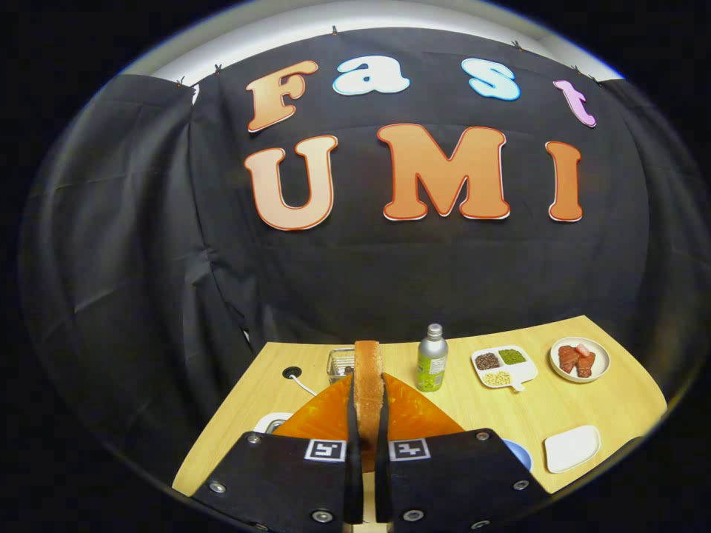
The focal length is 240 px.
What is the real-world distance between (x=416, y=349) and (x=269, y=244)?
0.60m

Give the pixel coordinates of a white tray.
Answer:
(572,448)

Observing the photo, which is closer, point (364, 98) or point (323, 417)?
point (323, 417)

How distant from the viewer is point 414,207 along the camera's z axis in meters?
0.62

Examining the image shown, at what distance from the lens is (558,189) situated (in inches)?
19.68

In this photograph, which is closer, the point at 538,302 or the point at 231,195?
the point at 538,302

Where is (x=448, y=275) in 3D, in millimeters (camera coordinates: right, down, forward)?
(272, 30, 675)

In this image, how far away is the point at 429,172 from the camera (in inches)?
22.76

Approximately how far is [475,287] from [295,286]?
58.7 centimetres

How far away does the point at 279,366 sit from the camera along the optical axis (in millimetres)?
597

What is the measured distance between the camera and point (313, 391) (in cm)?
49.5

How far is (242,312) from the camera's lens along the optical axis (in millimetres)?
858

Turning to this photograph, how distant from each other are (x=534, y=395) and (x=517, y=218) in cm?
54.5

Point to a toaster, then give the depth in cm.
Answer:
(341, 363), 51.7 cm

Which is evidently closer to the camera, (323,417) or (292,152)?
(323,417)

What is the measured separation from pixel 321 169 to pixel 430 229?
36.4 cm

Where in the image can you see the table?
(599, 403)

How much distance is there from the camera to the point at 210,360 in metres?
0.73

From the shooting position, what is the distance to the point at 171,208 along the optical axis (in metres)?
0.64

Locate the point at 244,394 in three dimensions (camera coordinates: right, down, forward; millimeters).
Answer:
(-284, 360, 476)

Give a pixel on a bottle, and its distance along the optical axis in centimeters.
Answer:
[432,358], 41.8 centimeters

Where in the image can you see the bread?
(368,385)
